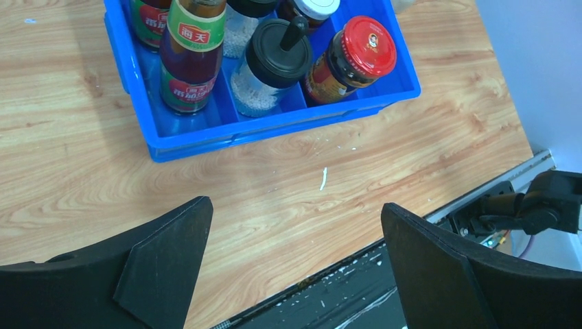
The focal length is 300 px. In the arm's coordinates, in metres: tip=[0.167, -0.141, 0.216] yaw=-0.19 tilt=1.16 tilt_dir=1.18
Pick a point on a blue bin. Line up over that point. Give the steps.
Blue bin: at (180, 137)
Where the gripper would land: (216, 223)
Error right in the picture ~ -0.051 m
Error up in the picture ~ 0.066 m
Picture right, in the arm's axes = (cos(yaw), sin(yaw)) = (cos(-0.19), sin(-0.19)) = (0.982, -0.189)
Picture up, in the arm's axes = (-sin(yaw), cos(yaw)) = (0.189, 0.982)
Move = error right * picture right + error up * picture up = -0.051 * (0.982, -0.189) + 0.066 * (0.189, 0.982) = (-0.038, 0.074) m
Goal = tip + move = (0.167, -0.141) + (-0.038, 0.074) = (0.129, -0.067) m
Distance to move = sqrt((-0.038)**2 + 0.074**2) = 0.083 m
Lined up already (within 0.02 m)? 0.083 >= 0.02, so no
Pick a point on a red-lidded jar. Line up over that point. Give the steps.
Red-lidded jar: at (356, 61)
Where the gripper would land: (216, 223)
Error right in the picture ~ 0.092 m
Error up in the picture ~ 0.150 m
Picture right, in the arm's axes = (cos(yaw), sin(yaw)) = (cos(-0.19), sin(-0.19)) = (0.982, -0.189)
Picture up, in the arm's axes = (-sin(yaw), cos(yaw)) = (0.189, 0.982)
Move = error right * picture right + error up * picture up = 0.092 * (0.982, -0.189) + 0.150 * (0.189, 0.982) = (0.119, 0.130) m
Goal = tip + move = (0.167, -0.141) + (0.119, 0.130) = (0.286, -0.011) m
Distance to move = sqrt(0.119**2 + 0.130**2) = 0.176 m
Lined up already (within 0.02 m)? 0.176 >= 0.02, so no
